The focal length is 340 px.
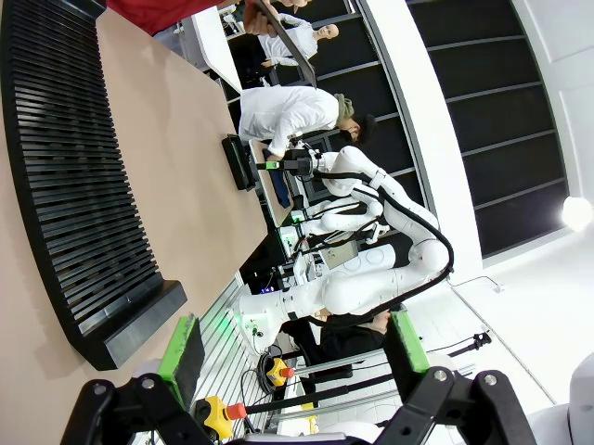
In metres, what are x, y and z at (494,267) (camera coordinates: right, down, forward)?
(3.326, 0.672, 4.971)

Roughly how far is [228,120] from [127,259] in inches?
34.90

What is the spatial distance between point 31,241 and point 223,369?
72.4cm

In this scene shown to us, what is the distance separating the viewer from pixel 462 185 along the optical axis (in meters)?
4.720

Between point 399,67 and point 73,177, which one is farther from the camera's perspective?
point 399,67

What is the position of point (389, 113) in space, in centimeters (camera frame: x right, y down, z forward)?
(142.0, -174.9, 482.6)

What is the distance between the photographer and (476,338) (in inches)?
28.43

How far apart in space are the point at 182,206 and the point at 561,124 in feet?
20.327

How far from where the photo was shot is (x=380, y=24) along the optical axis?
423.8 cm

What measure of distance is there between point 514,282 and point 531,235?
4.342 feet

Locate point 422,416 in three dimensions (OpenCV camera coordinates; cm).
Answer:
(3.8, 5.8, 8.6)

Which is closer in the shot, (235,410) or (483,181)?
(235,410)

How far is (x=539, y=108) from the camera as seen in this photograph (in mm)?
4413

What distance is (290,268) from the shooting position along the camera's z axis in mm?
2227

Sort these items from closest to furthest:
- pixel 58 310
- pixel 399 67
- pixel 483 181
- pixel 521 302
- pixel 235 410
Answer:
pixel 58 310 < pixel 235 410 < pixel 521 302 < pixel 399 67 < pixel 483 181

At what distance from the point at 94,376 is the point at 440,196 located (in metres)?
5.138

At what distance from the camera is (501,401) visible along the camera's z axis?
8.4 centimetres

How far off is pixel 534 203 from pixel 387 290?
213.69 inches

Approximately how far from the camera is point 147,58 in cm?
57.9

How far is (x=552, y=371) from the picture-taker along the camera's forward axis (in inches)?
95.49

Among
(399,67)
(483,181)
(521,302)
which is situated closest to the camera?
(521,302)

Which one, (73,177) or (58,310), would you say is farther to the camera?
(73,177)

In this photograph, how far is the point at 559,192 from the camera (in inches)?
185.77
